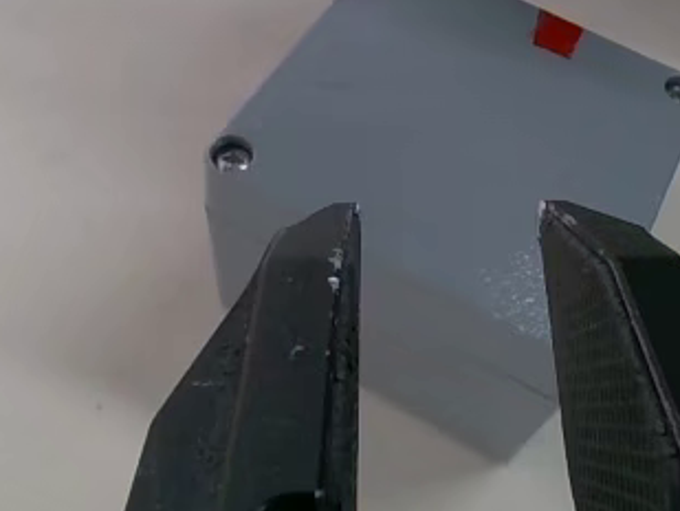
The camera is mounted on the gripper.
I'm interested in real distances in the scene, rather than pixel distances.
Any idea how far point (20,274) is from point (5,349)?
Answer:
roughly 1.8 cm
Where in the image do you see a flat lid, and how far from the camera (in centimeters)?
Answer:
(456,78), 16.3 cm
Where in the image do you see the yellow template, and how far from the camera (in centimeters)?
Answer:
not in view
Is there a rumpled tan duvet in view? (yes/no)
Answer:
no
